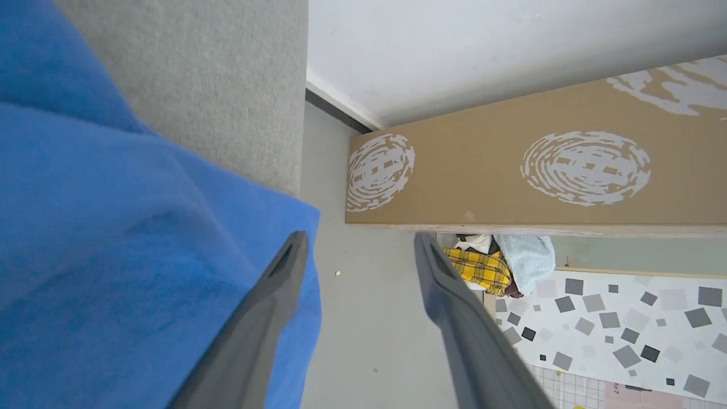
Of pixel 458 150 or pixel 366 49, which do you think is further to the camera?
pixel 458 150

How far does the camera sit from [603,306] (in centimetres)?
131.8

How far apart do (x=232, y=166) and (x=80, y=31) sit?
0.078 meters

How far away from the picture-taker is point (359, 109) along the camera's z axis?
2.478 ft

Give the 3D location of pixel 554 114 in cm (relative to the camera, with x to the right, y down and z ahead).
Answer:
(35.2, -16.3, 50.4)

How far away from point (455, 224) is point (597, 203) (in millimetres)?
254

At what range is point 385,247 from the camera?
3.179ft

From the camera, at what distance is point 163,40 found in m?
0.127

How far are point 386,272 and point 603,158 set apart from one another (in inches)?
26.24

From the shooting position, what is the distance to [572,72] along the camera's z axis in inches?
20.59

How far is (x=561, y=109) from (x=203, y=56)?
57.5cm

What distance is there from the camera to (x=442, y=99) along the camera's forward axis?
2.188 ft

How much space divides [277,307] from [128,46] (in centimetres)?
13.0

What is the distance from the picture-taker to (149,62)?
122mm

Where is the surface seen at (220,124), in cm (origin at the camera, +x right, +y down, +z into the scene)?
(-7.4, -4.2, 14.7)

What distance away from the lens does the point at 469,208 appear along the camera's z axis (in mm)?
605

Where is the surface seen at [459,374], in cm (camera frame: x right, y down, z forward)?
(2.4, 4.1, 6.7)

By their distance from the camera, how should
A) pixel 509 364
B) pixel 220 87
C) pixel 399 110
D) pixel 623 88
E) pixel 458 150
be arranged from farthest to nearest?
1. pixel 399 110
2. pixel 458 150
3. pixel 623 88
4. pixel 220 87
5. pixel 509 364

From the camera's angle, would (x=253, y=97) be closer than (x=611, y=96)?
Yes

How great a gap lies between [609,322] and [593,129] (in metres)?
1.350

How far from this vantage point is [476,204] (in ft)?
1.953

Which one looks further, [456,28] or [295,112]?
[456,28]

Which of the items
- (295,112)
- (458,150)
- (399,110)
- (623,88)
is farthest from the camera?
(399,110)
